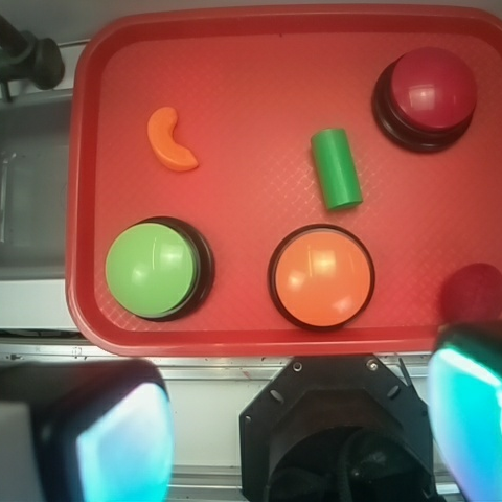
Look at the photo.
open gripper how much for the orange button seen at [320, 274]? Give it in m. About 0.084 m
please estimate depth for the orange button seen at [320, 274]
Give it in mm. About 270 mm
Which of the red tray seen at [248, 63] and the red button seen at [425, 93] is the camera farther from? The red tray
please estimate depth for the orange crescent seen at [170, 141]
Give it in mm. About 312 mm
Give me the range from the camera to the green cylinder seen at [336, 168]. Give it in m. About 0.293 m
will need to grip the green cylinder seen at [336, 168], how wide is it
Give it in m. About 0.032 m
